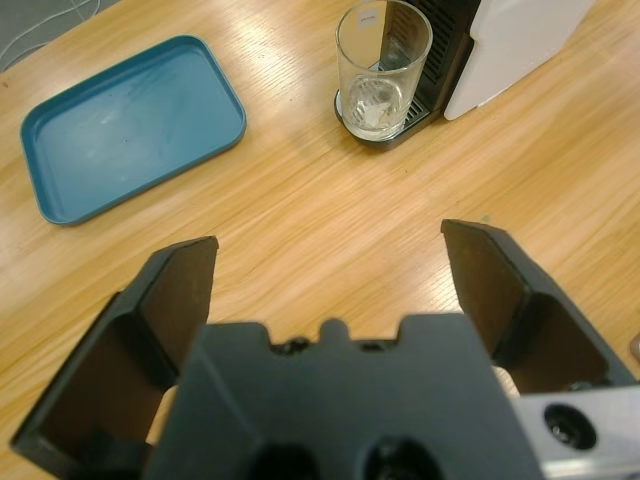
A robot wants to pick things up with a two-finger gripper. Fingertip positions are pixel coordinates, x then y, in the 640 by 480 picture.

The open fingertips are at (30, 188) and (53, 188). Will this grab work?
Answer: No

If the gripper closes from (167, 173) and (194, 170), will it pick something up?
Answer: No

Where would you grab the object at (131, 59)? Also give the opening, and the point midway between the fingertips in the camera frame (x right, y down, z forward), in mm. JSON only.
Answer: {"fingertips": [[151, 170], [161, 193]], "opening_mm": 31, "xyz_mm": [-181, -82, 315]}

